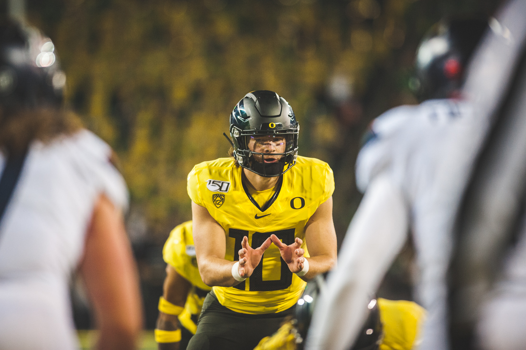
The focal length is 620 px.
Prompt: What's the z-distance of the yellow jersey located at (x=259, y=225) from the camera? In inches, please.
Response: The depth is 83.3 in.

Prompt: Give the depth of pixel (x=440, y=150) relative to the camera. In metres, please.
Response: I'd estimate 2.183 m.

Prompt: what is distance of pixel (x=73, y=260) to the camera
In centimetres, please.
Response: 214.3 cm or so.

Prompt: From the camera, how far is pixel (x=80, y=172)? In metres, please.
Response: Estimated at 2.175 m.

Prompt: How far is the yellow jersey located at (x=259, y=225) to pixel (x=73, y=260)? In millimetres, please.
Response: Just about 661 mm.

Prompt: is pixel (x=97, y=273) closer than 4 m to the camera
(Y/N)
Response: Y

